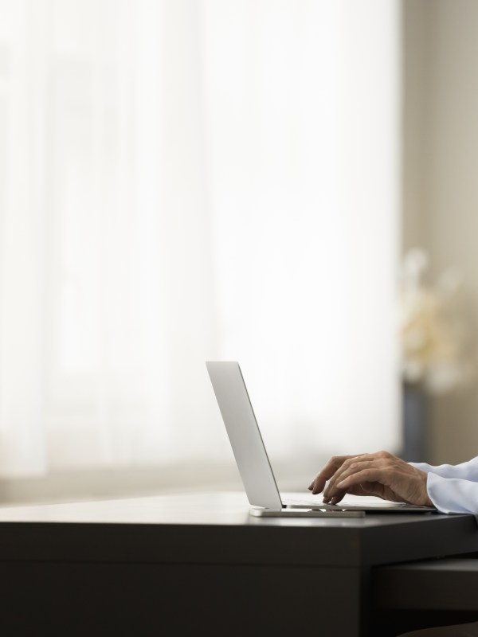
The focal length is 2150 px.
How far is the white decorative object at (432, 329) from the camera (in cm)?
568.4
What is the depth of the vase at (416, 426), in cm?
567.4
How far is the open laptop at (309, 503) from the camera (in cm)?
276.1
